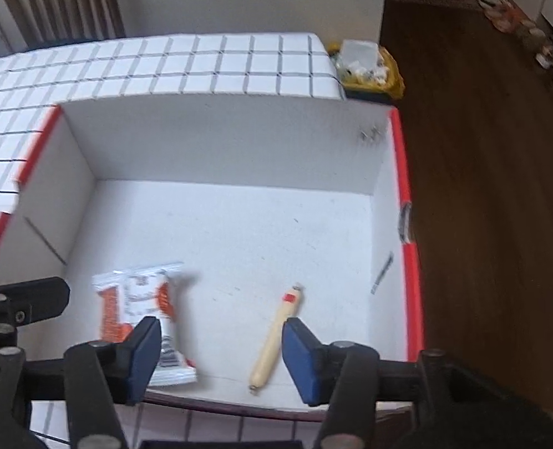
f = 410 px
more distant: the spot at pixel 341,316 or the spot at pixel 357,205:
The spot at pixel 357,205
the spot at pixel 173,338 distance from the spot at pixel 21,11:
49.9in
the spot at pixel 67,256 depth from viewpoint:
13.0in
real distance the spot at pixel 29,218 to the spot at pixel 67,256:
2.8in
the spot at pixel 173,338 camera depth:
10.6in
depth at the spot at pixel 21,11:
39.1in
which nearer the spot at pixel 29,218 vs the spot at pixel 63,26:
The spot at pixel 29,218
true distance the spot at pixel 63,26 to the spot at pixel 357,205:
46.3in
